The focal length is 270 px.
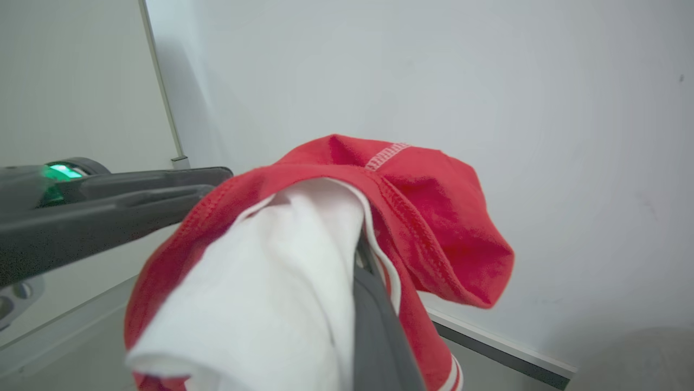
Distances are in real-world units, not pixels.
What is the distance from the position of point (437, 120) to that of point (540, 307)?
0.41 m

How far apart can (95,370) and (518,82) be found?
0.91 meters

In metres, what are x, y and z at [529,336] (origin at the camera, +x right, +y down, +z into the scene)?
(0.384, 0.249, 0.534)

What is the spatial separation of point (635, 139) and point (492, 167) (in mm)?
180

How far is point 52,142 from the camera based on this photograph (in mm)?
436

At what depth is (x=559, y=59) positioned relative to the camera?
343 mm

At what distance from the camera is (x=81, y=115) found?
46.8cm

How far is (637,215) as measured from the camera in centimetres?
35.8

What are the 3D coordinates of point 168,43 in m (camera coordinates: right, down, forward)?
(-0.591, -0.582, 0.857)

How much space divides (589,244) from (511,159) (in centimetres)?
18.3

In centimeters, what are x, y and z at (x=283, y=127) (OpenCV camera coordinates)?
(-16.5, -23.6, 69.9)

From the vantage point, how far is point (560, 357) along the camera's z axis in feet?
1.68

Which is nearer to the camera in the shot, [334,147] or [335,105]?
[334,147]

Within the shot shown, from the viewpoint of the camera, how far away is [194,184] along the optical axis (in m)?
0.13

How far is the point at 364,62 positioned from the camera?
504mm

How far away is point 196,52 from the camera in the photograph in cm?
79.1

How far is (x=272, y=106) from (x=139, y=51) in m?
0.29

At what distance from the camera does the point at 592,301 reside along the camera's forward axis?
1.439ft

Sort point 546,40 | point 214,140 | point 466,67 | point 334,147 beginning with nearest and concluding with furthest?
1. point 334,147
2. point 546,40
3. point 466,67
4. point 214,140

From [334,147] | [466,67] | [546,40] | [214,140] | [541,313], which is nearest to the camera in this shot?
[334,147]

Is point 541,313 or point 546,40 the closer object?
point 546,40

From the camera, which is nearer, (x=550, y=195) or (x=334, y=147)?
(x=334, y=147)

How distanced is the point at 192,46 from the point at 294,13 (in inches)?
17.57
